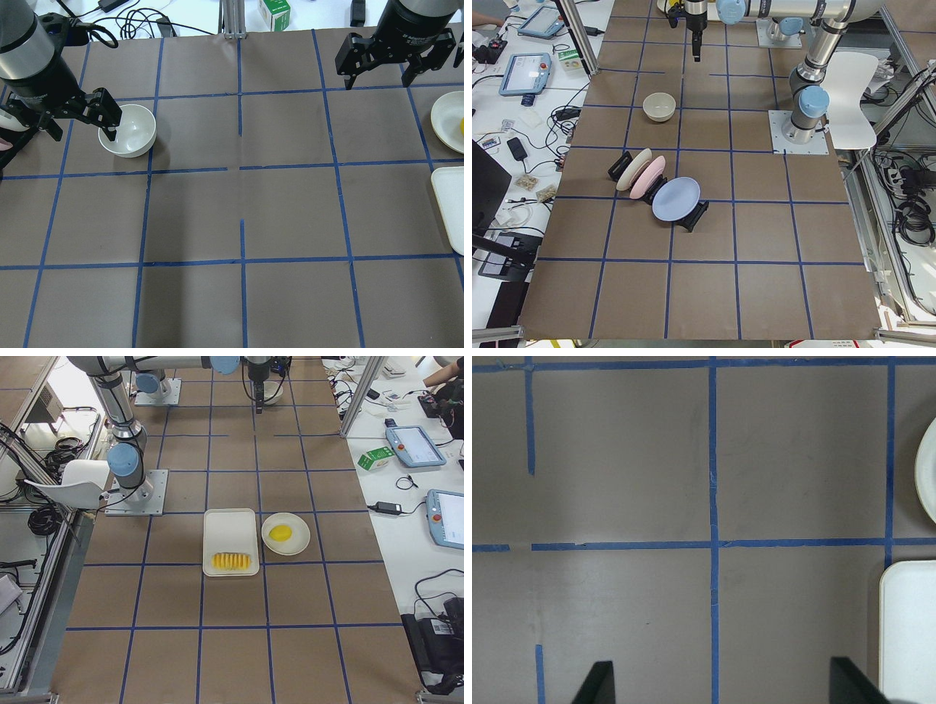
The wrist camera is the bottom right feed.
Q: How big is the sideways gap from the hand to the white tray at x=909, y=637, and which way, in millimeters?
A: Right: 285 millimeters.
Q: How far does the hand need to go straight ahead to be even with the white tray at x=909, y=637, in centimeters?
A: 31.9 centimeters.
